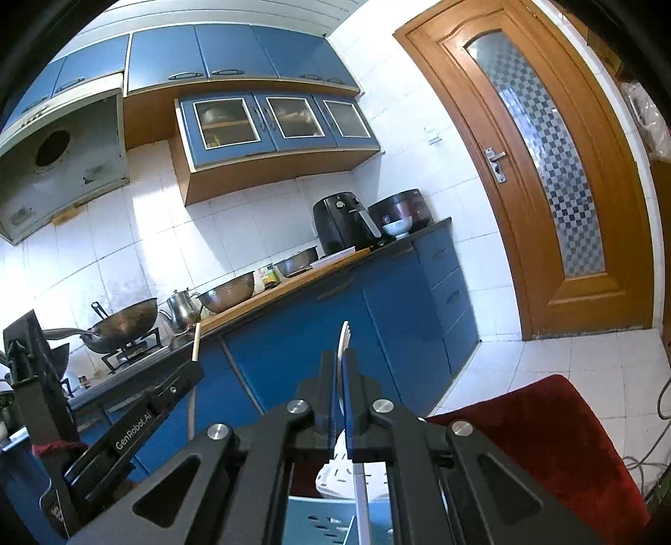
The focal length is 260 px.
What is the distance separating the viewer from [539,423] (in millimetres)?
219

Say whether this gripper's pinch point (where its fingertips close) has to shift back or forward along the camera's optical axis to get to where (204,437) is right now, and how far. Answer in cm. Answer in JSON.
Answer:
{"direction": "back", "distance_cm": 6.8}

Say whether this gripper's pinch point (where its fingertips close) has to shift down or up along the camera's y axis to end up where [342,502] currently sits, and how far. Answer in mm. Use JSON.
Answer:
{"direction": "down", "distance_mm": 103}

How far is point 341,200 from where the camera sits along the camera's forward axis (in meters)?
1.109

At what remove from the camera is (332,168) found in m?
1.452

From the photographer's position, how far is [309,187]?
1.411 meters

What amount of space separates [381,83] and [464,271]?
1.248 meters

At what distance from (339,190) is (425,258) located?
75.1 cm

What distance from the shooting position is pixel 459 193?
3.893 feet

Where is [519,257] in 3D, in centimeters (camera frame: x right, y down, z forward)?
(93.0, -17.4, 106.4)

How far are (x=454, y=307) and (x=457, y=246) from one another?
13.74 inches

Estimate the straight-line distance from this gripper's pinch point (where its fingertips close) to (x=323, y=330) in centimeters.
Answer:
63.9

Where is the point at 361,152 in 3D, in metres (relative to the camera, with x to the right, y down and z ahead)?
(0.145, -0.801, 1.327)

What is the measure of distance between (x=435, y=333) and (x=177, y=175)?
4.617ft

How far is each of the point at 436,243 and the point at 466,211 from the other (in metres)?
0.265

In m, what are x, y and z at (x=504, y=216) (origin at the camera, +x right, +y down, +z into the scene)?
(0.835, -0.372, 1.043)

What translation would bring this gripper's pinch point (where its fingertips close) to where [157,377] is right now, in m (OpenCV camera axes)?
(-0.416, 0.163, 0.339)

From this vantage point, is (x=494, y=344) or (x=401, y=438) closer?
(x=401, y=438)

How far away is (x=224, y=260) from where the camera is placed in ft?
3.568

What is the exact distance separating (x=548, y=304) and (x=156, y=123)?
2122 mm

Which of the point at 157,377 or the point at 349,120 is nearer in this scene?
the point at 157,377

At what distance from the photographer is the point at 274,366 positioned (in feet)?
2.150

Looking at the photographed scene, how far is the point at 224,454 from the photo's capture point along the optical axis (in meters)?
0.056

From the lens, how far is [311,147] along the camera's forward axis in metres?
1.065

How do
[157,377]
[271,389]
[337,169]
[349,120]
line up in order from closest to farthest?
[157,377] → [271,389] → [349,120] → [337,169]

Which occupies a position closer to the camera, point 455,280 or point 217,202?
point 217,202

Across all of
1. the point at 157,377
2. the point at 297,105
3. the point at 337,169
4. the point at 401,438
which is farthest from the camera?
the point at 337,169
